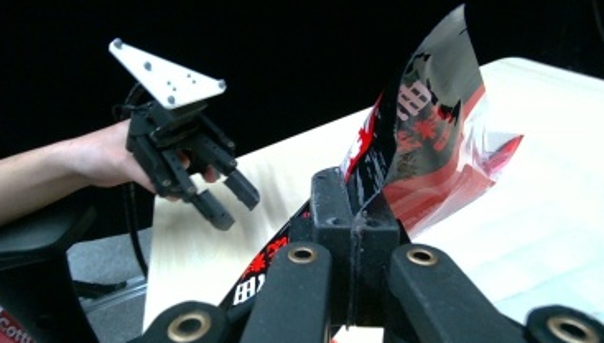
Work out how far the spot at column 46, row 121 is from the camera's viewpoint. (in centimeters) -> 98.4
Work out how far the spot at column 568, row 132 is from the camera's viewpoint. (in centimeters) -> 39.2
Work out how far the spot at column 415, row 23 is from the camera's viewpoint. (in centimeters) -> 102.0
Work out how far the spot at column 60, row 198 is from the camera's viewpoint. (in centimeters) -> 40.7
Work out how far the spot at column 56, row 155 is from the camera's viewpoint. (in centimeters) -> 37.1
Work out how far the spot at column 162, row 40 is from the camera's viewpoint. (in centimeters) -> 91.9
